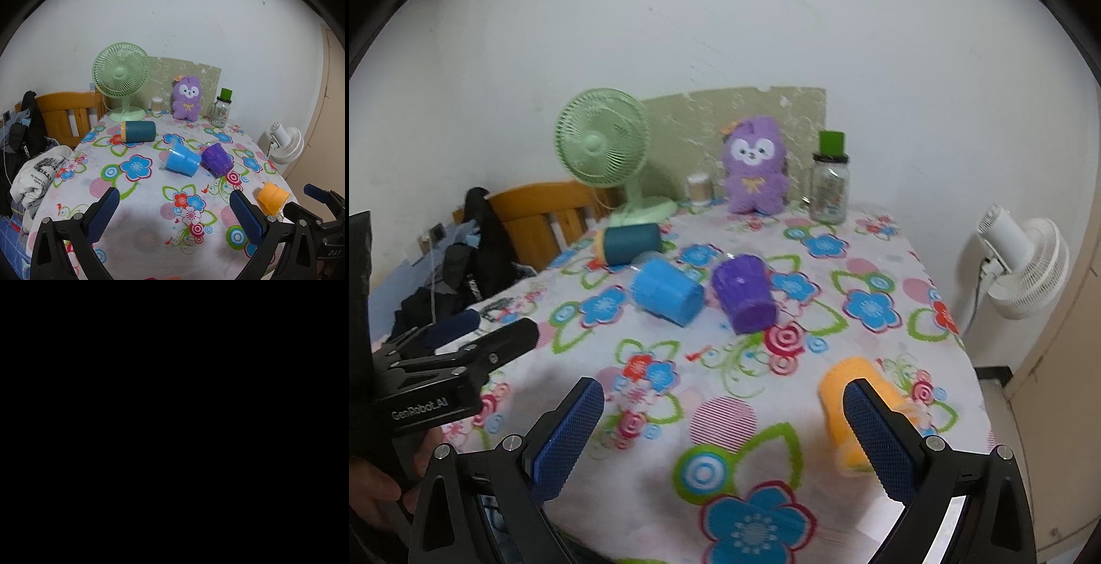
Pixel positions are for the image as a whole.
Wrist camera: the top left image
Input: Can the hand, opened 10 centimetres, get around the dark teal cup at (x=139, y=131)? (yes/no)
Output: Yes
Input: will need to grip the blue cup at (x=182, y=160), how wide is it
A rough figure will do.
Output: 7 centimetres
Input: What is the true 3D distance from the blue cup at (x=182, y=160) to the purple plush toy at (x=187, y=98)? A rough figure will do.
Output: 38 centimetres
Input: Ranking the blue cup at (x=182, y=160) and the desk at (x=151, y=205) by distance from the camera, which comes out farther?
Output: The blue cup
